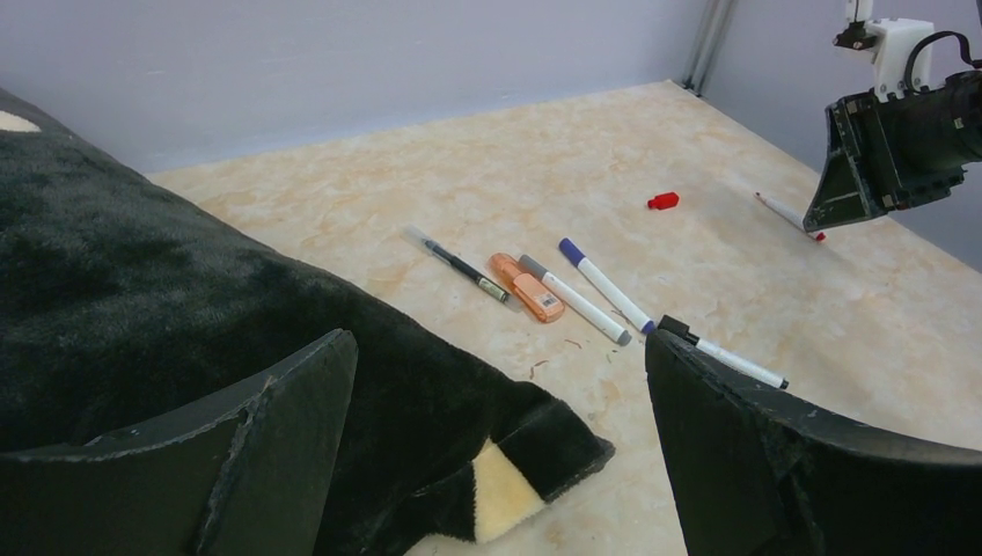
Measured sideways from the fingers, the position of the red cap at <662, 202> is 7 inches to the right.
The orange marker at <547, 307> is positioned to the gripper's right.
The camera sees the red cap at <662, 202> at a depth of 21 inches.
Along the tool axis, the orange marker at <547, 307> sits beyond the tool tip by 7 inches.
